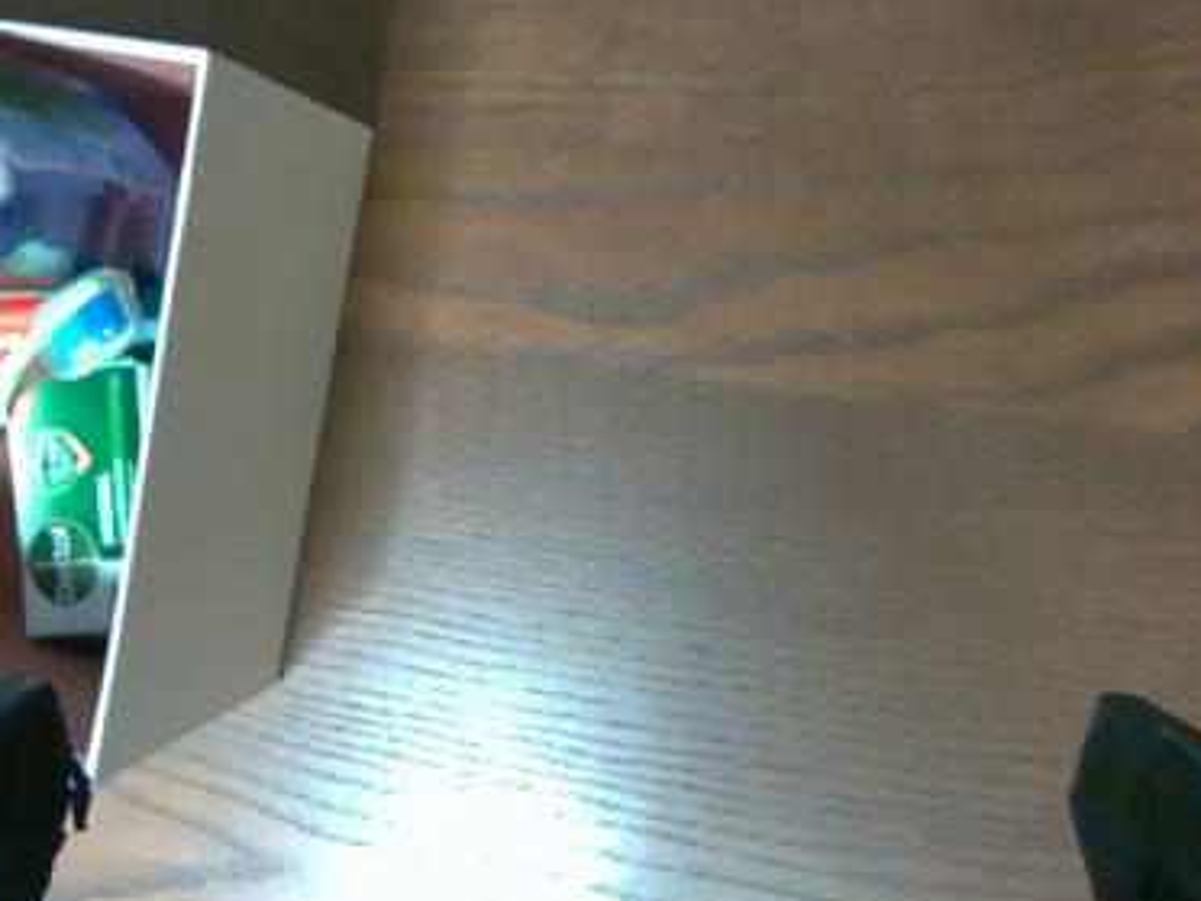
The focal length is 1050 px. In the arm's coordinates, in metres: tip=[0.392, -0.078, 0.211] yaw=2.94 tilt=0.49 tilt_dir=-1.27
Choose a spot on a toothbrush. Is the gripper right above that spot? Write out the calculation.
Toothbrush: at (85, 327)
Where the gripper would land: (750, 507)
Offset right in the picture ~ -0.191 m
Offset up in the picture ~ 0.052 m
Picture right, in the arm's axes = (cos(yaw), sin(yaw)) = (cos(2.94), sin(2.94)) = (-0.980, 0.200)
Picture up, in the arm's axes = (-sin(yaw), cos(yaw)) = (-0.200, -0.980)
Move = offset right * picture right + offset up * picture up = -0.191 * (-0.980, 0.200) + 0.052 * (-0.200, -0.980) = (0.177, -0.089) m
New position = tip + move = (0.392, -0.078) + (0.177, -0.089) = (0.569, -0.167) m
Length of the move = sqrt(0.177**2 + (-0.089)**2) = 0.198 m
Lined up (within 0.02 m)? 0.198 >= 0.02, so no
